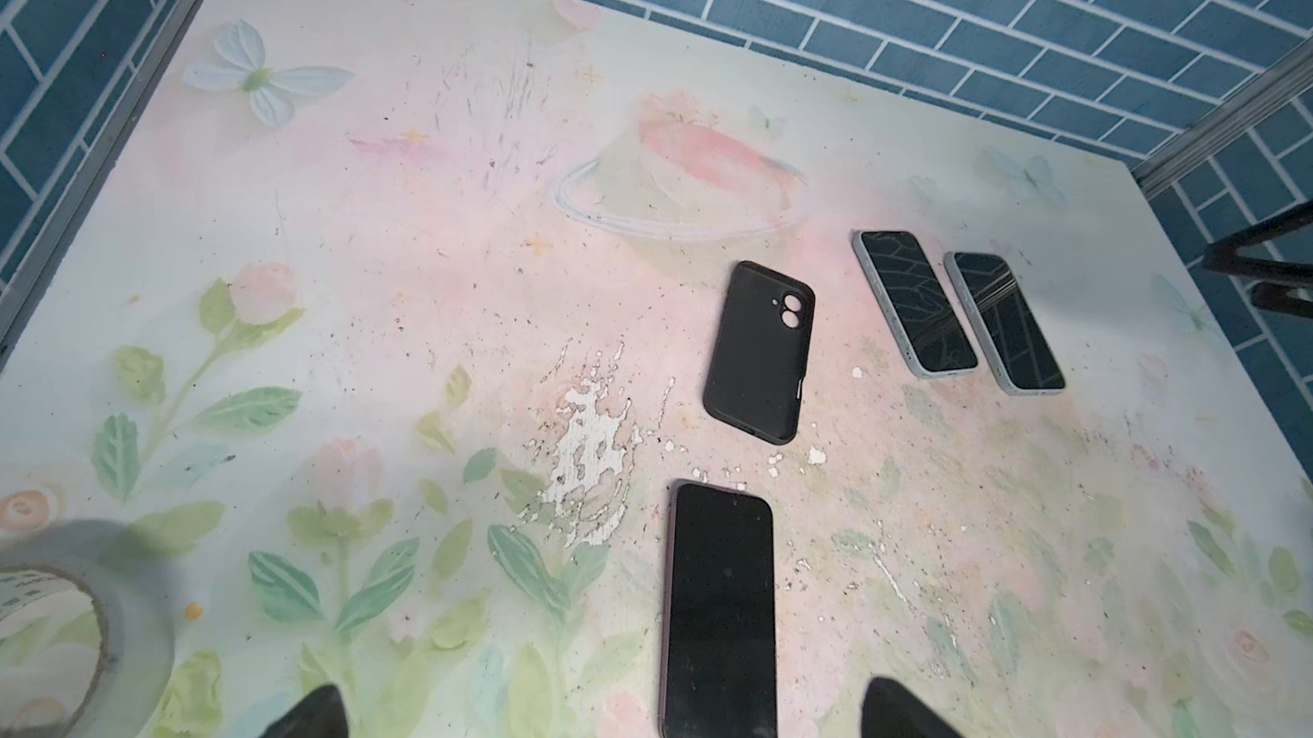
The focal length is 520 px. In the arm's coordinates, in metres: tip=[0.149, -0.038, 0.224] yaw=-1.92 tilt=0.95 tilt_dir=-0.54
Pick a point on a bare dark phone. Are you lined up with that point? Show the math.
Bare dark phone: at (719, 619)
Going straight down, the gripper lands at: (486, 692)
Offset right in the image ~ 0.136 m
Offset up in the image ~ 0.035 m
Image right, in the arm's axes = (cos(yaw), sin(yaw)) = (cos(-1.92), sin(-1.92)) = (-0.342, -0.940)
Image up, in the arm's axes = (-sin(yaw), cos(yaw)) = (0.940, -0.342)
Move = offset right * image right + offset up * image up = 0.136 * (-0.342, -0.940) + 0.035 * (0.940, -0.342) = (-0.014, -0.140) m
Goal = tip + move = (0.149, -0.038) + (-0.014, -0.140) = (0.135, -0.178) m
Length of the move = sqrt((-0.014)**2 + (-0.140)**2) = 0.141 m
Lined up (within 0.02 m)? 0.141 >= 0.02, so no
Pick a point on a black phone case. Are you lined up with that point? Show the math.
Black phone case: at (761, 352)
Going straight down, the gripper lands at: (486, 692)
Offset right in the image ~ 0.196 m
Offset up in the image ~ 0.224 m
Image right, in the arm's axes = (cos(yaw), sin(yaw)) = (cos(-1.92), sin(-1.92)) = (-0.342, -0.940)
Image up, in the arm's axes = (-sin(yaw), cos(yaw)) = (0.940, -0.342)
Move = offset right * image right + offset up * image up = 0.196 * (-0.342, -0.940) + 0.224 * (0.940, -0.342) = (0.144, -0.261) m
Goal = tip + move = (0.149, -0.038) + (0.144, -0.261) = (0.293, -0.299) m
Length of the move = sqrt(0.144**2 + (-0.261)**2) = 0.298 m
Lined up (within 0.02 m)? 0.298 >= 0.02, so no
